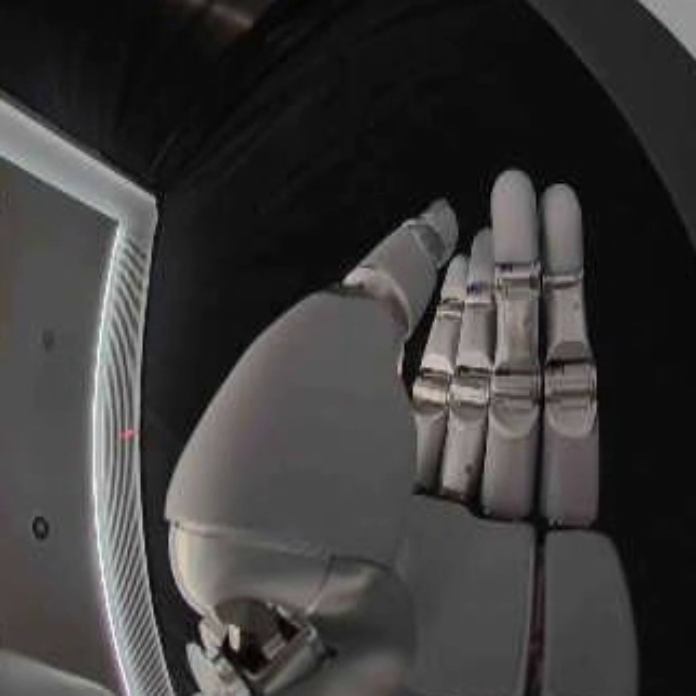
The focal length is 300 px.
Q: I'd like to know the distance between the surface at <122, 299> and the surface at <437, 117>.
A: 181.3 cm
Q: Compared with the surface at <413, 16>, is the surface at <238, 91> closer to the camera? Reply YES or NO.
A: NO
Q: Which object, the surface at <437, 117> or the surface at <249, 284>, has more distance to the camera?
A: the surface at <249, 284>
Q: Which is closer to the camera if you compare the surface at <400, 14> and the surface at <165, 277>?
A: the surface at <400, 14>
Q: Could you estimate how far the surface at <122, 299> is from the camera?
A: 147.7 cm
